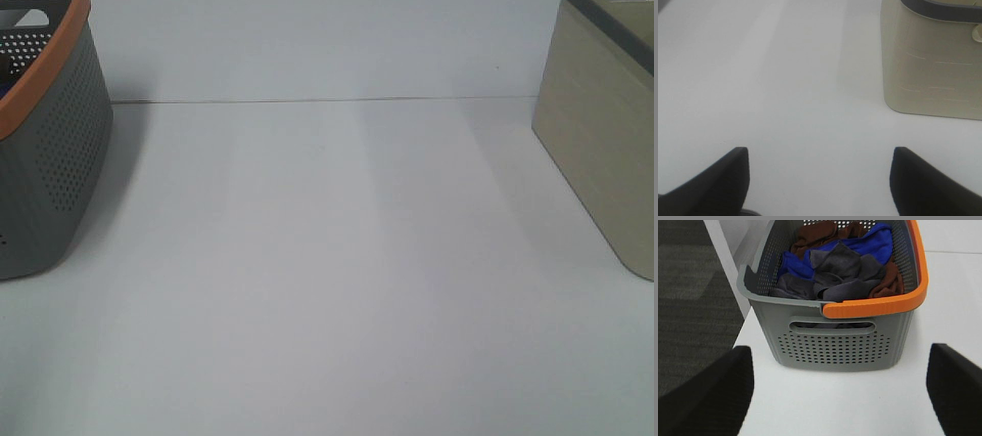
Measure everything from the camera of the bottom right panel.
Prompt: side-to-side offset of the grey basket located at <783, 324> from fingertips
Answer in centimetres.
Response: Left 7.5cm

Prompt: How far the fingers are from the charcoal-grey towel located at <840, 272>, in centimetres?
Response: Roughly 40.9cm

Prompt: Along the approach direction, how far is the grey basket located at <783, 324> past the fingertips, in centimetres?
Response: Roughly 26.3cm

